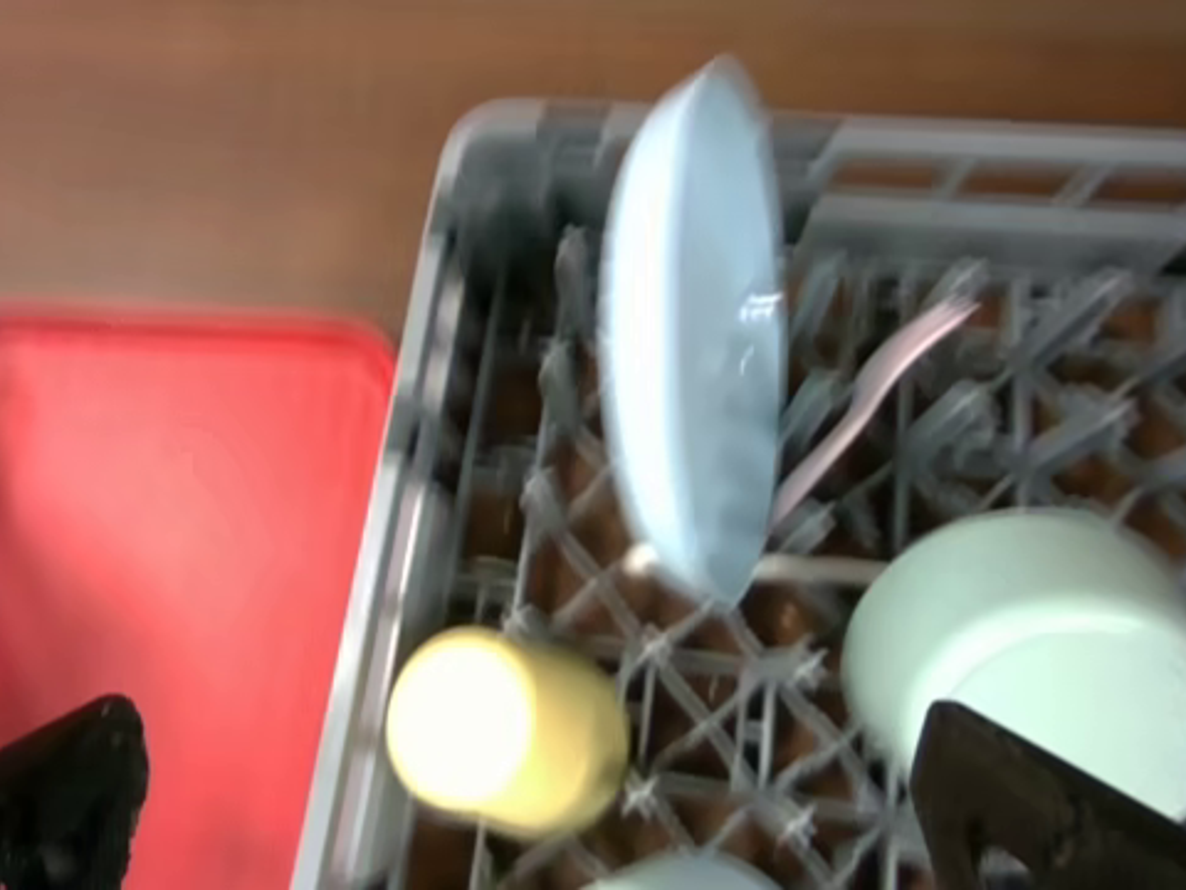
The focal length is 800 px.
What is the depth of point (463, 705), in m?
0.266
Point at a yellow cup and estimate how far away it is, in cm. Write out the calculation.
Position in the image: (502, 730)
Opposite edges: (478, 823), (539, 640)
Apparent span = sqrt((539 - 478)^2 + (823 - 640)^2) = 193 px
Actual span ≈ 6.5 cm
Depth = focal length * actual span / apparent span = 800 * 6.5 / 193 = 26.9 cm
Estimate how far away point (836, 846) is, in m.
0.324
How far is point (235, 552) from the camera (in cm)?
40.5
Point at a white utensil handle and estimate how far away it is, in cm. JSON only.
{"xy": [870, 409], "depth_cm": 32.1}
